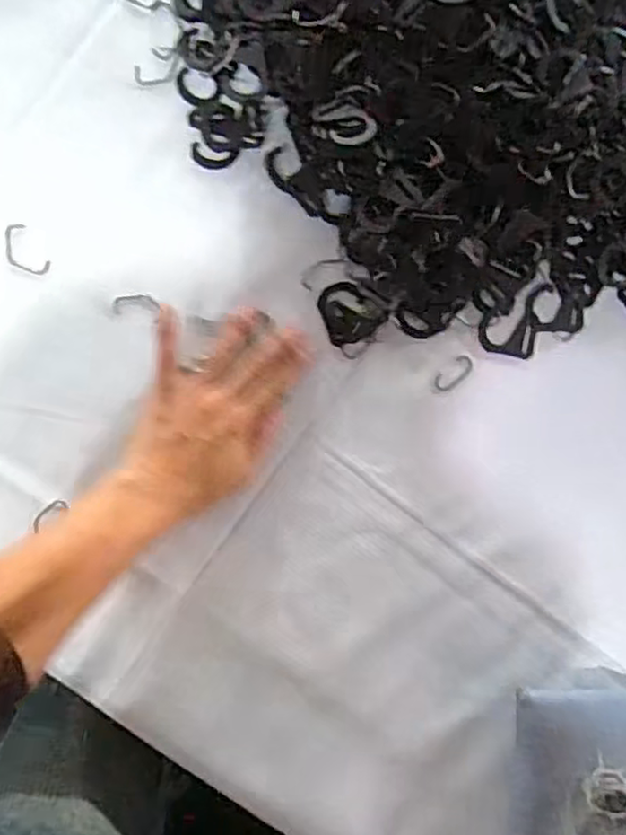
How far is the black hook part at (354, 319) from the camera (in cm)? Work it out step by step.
Opposite edges: (319, 312), (389, 312)
Actual size ≈ 5.1 cm
Size in pixels = 389 - 319 = 70 px
Focal length ≈ 660 px
Depth = focal length × actual size / size in pixels = 660 × 5.1 / 70 = 48.1 cm
